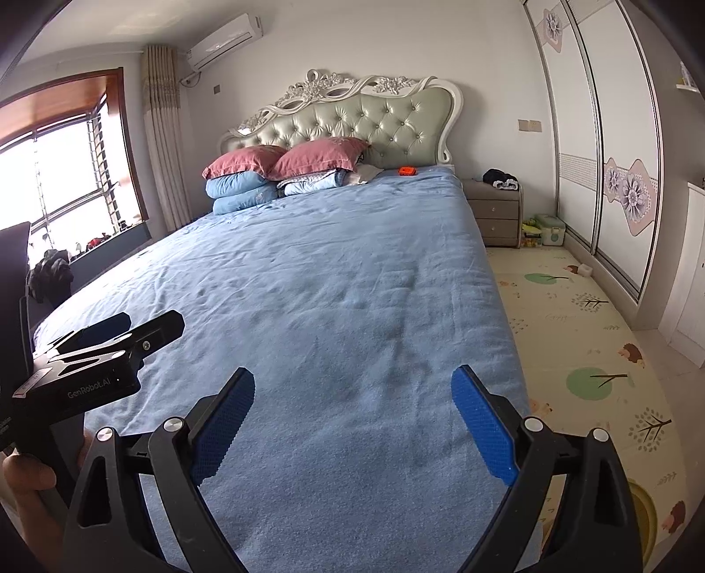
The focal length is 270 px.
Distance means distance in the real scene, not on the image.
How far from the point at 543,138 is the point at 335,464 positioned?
2.311 metres

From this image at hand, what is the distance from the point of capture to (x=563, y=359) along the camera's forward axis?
753 millimetres

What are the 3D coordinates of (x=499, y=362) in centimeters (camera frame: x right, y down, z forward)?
(14.7, 6.6, 23.6)

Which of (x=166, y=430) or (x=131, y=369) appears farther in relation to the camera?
(x=131, y=369)

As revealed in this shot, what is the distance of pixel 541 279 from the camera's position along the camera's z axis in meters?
1.215

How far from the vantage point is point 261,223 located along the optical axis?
1009 millimetres

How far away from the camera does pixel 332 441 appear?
188 millimetres

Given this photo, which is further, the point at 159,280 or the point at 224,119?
the point at 224,119

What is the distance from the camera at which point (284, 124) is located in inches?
73.42

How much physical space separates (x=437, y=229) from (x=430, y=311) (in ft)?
1.086

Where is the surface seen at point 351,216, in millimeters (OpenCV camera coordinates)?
(1, -246, 806)

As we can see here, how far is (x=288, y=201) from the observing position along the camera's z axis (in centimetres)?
145.7

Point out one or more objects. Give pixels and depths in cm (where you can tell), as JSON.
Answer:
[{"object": "floor mat", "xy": [572, 331], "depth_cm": 85.0}, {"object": "wardrobe", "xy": [617, 132]}]

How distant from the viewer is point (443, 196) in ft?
2.950

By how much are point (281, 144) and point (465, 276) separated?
2123 millimetres

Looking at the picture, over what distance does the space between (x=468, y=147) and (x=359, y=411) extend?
206.5 cm

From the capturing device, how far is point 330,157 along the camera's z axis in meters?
1.484
